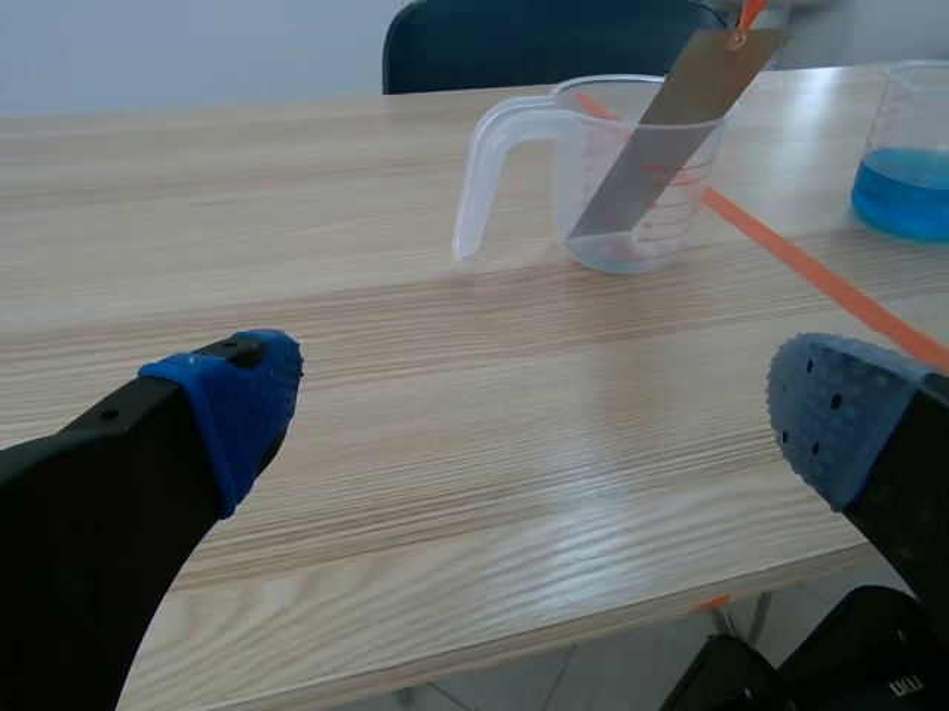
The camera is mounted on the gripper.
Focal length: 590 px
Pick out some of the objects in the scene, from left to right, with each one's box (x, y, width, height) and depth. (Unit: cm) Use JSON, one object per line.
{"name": "dark blue chair", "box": [383, 0, 342, 95], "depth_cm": 68.6}
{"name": "clear plastic measuring cup", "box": [454, 76, 270, 198], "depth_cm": 26.8}
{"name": "beaker with blue liquid", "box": [851, 61, 98, 180], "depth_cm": 35.4}

